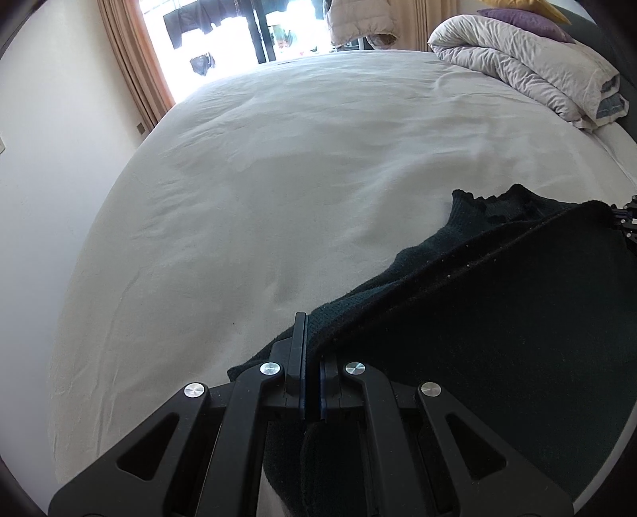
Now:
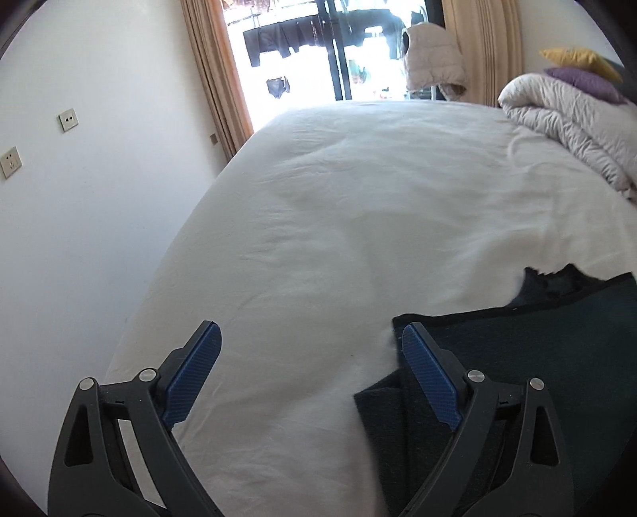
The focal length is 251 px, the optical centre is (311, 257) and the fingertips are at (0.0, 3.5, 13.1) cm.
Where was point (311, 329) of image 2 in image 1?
[189, 298]
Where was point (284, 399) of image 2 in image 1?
[170, 381]
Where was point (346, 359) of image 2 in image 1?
[227, 328]
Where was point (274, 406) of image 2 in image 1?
[163, 390]
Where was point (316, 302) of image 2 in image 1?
[195, 268]
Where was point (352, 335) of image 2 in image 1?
[231, 298]
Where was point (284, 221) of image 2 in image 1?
[175, 190]
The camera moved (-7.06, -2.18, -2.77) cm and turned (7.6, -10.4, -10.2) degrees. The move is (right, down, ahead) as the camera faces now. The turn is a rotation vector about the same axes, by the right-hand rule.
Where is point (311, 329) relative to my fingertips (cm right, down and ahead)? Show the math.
Same point in image 1: (189, 298)
Lens distortion: too large to triangulate
Estimated depth ≈ 22.1 cm
Right of the camera ≈ 0.0 cm
Down from the camera ≈ 6.5 cm
Offset = (right, down, depth) - fingertips = (0.0, 6.5, 22.1) - (0.0, 3.5, 13.1) = (0.0, 3.0, 9.0) cm
Between the fingers? no
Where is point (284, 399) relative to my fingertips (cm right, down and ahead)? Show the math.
Same point in image 1: (170, 381)
Lens distortion: too large to triangulate
Estimated depth ≈ 17.6 cm
Right of the camera ≈ -2.1 cm
Down from the camera ≈ 11.3 cm
Offset = (right, down, depth) - fingertips = (-2.1, 11.3, 17.6) - (0.0, 3.5, 13.1) = (-2.1, 7.8, 4.5) cm
Between the fingers? no
